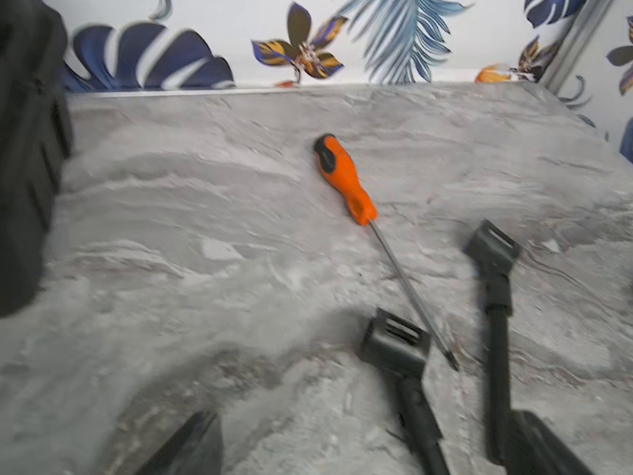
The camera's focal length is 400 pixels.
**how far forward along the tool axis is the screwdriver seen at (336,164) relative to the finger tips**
31.8cm or so.

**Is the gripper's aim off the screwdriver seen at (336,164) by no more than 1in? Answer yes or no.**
no

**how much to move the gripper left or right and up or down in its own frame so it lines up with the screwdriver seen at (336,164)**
It's 3.0cm to the left and 5.8cm down.

